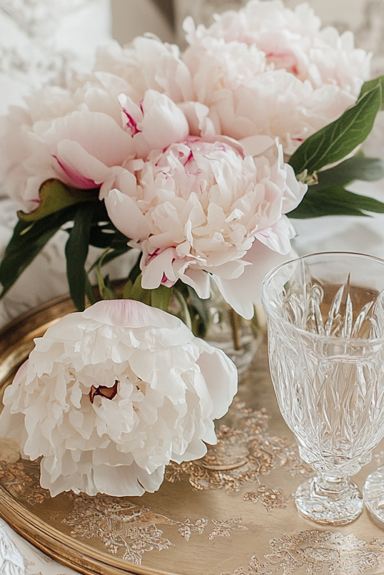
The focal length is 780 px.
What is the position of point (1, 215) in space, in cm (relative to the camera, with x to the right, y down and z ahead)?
(-18, -7, 74)

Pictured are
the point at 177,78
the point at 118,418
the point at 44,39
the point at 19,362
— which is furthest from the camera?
the point at 44,39

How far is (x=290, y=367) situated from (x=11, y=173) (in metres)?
0.24

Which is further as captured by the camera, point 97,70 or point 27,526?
point 97,70

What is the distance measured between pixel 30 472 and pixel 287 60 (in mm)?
330

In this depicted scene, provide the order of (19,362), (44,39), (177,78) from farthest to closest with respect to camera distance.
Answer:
(44,39) > (19,362) > (177,78)

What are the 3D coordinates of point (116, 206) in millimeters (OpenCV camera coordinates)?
(-44, -48, 458)

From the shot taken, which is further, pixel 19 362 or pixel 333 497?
pixel 19 362

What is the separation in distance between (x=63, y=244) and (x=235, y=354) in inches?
8.5

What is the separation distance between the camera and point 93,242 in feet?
1.85

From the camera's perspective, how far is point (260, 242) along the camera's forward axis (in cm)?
46

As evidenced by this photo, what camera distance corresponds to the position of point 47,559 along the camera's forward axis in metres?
0.45

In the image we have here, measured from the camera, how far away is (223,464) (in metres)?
0.54

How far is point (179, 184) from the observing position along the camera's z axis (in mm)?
448

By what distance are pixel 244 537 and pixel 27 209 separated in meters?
0.26

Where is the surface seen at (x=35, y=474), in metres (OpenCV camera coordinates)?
(-0.10, 0.12, 0.52)

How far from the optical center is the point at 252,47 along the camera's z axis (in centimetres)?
52

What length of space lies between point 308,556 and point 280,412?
0.14 metres

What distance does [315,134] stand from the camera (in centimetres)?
52

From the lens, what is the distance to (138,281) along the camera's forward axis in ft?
1.61

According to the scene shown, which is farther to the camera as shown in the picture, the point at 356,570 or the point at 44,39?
the point at 44,39

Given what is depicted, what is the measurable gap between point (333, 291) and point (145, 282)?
0.15m

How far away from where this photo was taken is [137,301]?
454 mm
